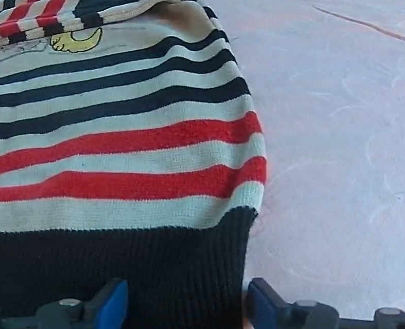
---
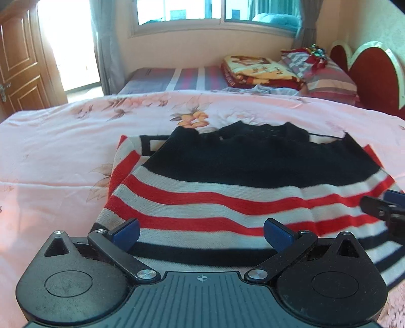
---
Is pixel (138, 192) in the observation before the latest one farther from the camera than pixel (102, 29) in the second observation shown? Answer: No
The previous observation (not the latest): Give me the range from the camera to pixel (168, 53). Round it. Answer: 28cm
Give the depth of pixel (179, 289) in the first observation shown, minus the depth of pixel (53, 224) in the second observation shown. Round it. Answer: -6cm
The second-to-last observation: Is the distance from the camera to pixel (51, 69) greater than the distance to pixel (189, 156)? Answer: Yes
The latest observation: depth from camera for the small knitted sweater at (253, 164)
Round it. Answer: 23cm
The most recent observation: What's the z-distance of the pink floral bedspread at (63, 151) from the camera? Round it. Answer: 29cm
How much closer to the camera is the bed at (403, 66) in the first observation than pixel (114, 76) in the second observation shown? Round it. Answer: 120cm
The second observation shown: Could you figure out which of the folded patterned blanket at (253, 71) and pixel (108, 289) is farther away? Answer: The folded patterned blanket at (253, 71)
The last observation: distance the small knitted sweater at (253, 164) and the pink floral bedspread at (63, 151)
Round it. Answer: 33cm
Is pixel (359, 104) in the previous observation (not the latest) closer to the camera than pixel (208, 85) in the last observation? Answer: Yes
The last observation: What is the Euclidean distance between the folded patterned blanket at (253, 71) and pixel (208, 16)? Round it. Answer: 92cm
